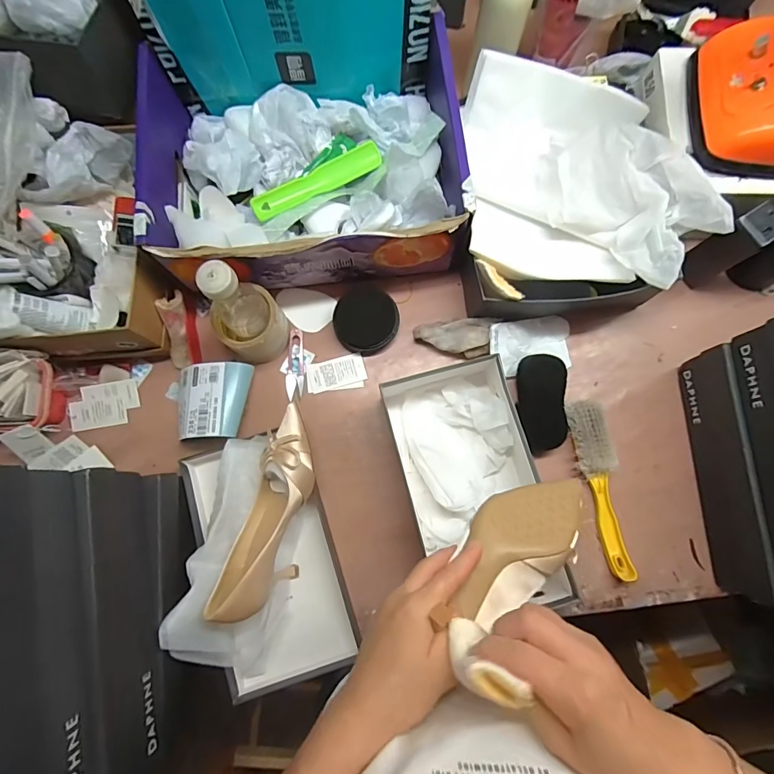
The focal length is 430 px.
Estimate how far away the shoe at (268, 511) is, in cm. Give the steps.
Edge pixels: (296, 401), (212, 623)
Actual span across the line of sight ≈ 29.9 cm
Span in pixels = √((296 - 212)² + (623 - 401)²) = 237 px
Depth = focal length × actual span / span in pixels = 430 × 29.9 / 237 = 54.2 cm
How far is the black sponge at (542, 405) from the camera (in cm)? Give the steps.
Edge pixels: (540, 353), (542, 455)
Actual span across the line of sight ≈ 14.0 cm
Span in pixels = √((542 - 540)² + (455 - 353)²) = 102 px
Depth = focal length × actual span / span in pixels = 430 × 14.0 / 102 = 59.0 cm
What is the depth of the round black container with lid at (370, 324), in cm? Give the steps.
Edge pixels: (366, 284), (366, 356)
Actual span across the line of sight ≈ 10.3 cm
Span in pixels = 356 - 284 = 72 px
Depth = focal length × actual span / span in pixels = 430 × 10.3 / 72 = 61.5 cm
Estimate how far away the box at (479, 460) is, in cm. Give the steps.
Edge pixels: (463, 362), (538, 603)
Actual span across the line of sight ≈ 33.1 cm
Span in pixels = √((538 - 463)² + (603 - 362)²) = 252 px
Depth = focal length × actual span / span in pixels = 430 × 33.1 / 252 = 56.5 cm
